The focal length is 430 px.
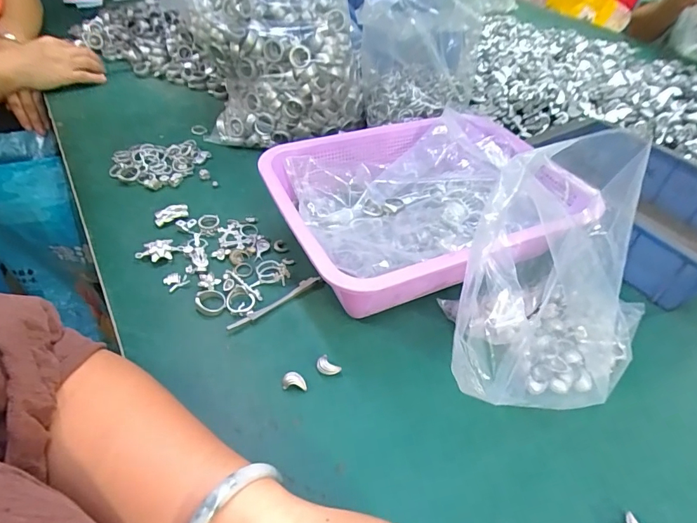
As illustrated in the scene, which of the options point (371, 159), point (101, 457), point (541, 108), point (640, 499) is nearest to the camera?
point (101, 457)

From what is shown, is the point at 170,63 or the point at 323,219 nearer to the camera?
the point at 323,219

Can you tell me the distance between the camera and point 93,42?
73.3 cm

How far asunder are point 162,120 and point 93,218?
0.237m

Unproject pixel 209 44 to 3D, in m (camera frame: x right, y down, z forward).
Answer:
(-0.166, -0.260, 0.511)

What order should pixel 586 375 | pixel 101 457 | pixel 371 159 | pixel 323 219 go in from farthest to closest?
pixel 371 159 → pixel 323 219 → pixel 586 375 → pixel 101 457

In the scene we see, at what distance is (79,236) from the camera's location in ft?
2.352

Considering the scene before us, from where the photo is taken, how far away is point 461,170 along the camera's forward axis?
18.64 inches

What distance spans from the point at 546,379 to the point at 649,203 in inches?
13.34

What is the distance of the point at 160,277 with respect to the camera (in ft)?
1.358

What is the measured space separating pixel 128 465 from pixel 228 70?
47.1 centimetres

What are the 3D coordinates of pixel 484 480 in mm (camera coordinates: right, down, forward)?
(97, 157, 305)

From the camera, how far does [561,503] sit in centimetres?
29.6

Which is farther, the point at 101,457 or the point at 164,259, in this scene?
the point at 164,259

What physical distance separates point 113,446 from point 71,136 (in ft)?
1.586

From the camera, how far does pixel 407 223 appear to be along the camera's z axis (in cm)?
43.9

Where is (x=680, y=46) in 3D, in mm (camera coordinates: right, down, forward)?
(762, -495, 983)

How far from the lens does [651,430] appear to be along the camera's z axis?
329 mm

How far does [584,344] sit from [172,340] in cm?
35.7

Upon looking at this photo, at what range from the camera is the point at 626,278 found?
441 mm

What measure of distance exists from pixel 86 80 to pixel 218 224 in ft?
1.354

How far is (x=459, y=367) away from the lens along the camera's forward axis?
9.03 inches

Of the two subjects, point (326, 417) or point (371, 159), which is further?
point (371, 159)
